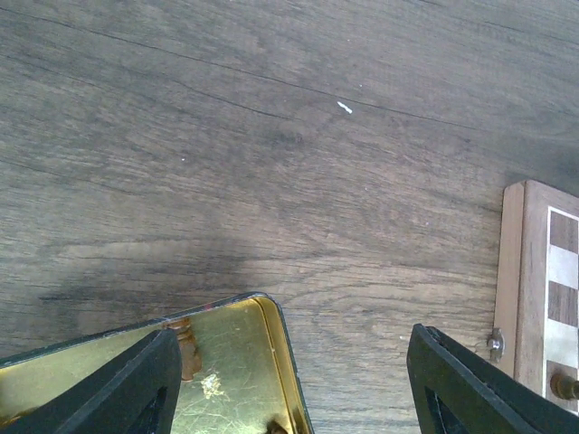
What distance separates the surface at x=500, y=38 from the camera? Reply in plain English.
0.376 meters.
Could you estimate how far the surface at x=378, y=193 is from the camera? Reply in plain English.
It's roughly 0.288 meters from the lens.
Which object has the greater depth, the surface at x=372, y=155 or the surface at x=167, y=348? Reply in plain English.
That's the surface at x=372, y=155.
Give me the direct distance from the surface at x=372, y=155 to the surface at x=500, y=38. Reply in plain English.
Roughly 0.227 meters.
